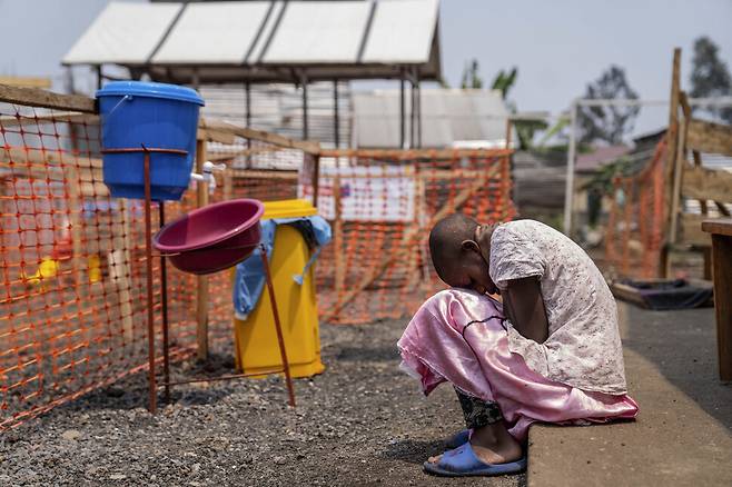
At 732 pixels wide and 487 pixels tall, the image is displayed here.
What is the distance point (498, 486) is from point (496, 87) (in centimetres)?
2543

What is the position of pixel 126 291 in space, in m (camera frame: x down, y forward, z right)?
(0.39, 6.67, -1.95)

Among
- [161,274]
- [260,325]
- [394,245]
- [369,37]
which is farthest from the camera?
[369,37]

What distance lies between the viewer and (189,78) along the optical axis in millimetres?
15680

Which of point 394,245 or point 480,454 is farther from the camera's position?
point 394,245

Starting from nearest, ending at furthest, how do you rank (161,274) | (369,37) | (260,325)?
(161,274), (260,325), (369,37)

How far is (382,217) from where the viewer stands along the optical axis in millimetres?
10695

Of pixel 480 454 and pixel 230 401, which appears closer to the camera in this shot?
pixel 480 454

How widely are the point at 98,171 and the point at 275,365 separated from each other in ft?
12.6

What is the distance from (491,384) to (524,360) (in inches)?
6.1

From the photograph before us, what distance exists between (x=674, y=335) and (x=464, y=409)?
3375 millimetres

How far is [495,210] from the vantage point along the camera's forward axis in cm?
971

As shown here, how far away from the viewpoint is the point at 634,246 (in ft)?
68.9

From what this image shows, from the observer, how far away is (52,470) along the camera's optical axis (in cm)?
364

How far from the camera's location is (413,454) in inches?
142

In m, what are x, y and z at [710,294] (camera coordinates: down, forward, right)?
(0.47, 7.58, 3.19)

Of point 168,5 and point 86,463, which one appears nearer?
point 86,463

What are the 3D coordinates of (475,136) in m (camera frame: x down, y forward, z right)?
(-2.61, 19.86, 2.66)

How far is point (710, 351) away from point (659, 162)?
8864 millimetres

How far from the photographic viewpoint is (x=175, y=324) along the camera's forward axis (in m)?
6.94

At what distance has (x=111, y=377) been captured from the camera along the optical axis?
5.41m

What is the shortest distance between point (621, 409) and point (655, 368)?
4.52ft

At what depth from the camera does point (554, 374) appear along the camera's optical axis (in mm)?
3045
